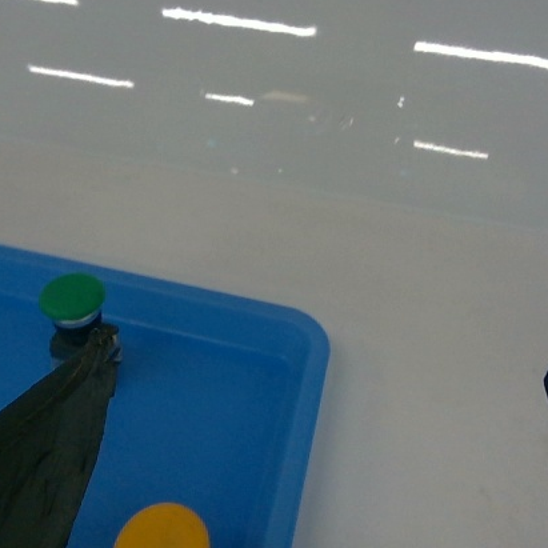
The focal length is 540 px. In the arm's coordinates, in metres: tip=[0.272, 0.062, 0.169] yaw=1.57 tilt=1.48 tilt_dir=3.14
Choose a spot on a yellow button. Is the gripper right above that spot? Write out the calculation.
Yellow button: at (163, 527)
Where the gripper would land: below the picture
Error right in the picture ≈ -0.053 m
Error up in the picture ≈ 0.042 m
Picture right, in the arm's axes = (cos(yaw), sin(yaw)) = (cos(1.57), sin(1.57)) = (0.001, 1.000)
Picture up, in the arm's axes = (-sin(yaw), cos(yaw)) = (-1.000, 0.001)
Move = error right × picture right + error up × picture up = -0.053 × (0.001, 1.000) + 0.042 × (-1.000, 0.001) = (-0.042, -0.053) m
New position = tip + move = (0.272, 0.062) + (-0.042, -0.053) = (0.230, 0.009) m
Distance to move = √((-0.042)² + (-0.053)²) = 0.068 m
Lined up (within 0.02 m)? 0.068 ≥ 0.02, so no
